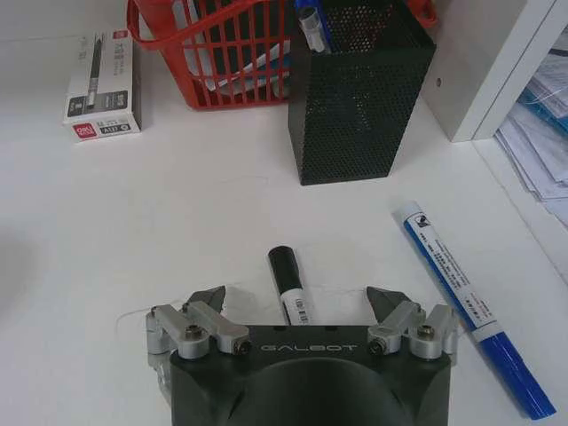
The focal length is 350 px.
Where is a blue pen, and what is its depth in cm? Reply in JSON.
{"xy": [485, 330], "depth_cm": 19.6}
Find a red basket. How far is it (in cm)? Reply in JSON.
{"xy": [214, 55], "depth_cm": 26.5}
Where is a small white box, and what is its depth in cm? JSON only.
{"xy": [103, 93], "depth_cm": 29.9}
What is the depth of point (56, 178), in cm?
27.4
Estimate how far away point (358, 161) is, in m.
0.252
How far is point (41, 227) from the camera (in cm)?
24.8
